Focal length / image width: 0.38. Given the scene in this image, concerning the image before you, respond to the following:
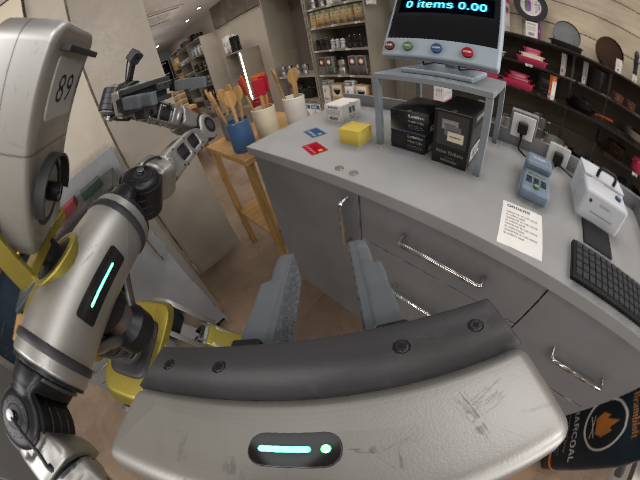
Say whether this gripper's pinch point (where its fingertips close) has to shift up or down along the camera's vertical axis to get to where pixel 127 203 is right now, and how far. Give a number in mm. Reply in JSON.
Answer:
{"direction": "up", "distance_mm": 72}

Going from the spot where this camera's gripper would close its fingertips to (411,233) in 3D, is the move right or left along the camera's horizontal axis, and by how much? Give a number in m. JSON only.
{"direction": "right", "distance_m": 0.215}

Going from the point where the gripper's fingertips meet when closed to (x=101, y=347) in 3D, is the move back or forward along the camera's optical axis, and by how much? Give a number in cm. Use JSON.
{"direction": "forward", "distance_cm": 9.5}

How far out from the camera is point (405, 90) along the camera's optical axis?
2.133m

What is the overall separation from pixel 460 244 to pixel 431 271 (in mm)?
139

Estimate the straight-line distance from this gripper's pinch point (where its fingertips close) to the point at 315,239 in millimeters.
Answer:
806

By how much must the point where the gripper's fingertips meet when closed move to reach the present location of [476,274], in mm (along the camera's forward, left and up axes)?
(314, -348, -64)

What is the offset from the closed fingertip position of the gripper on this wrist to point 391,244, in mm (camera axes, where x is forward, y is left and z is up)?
(483, -189, 1)

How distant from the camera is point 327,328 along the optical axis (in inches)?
49.14

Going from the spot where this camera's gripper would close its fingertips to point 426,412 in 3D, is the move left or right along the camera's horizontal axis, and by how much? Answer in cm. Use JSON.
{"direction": "right", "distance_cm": 1.8}

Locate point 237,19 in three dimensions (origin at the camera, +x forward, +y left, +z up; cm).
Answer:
(305.1, 153.7, 410.7)

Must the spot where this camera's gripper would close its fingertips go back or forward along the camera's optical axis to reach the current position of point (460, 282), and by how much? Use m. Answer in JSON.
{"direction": "forward", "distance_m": 0.367}

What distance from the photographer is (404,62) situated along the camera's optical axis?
1.909 m

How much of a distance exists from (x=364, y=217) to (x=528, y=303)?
18.55 inches

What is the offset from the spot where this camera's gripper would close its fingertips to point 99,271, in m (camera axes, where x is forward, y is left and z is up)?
(0.079, 0.298, -0.029)

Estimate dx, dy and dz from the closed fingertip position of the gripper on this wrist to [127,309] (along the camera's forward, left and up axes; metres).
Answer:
(0.163, 0.331, -0.105)

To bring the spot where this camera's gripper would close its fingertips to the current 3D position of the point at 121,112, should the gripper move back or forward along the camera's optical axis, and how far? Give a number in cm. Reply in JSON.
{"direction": "forward", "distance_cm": 10.6}

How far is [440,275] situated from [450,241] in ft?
0.403

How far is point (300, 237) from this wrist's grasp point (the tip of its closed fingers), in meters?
0.907

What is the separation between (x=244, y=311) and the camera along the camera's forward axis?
139.4 centimetres
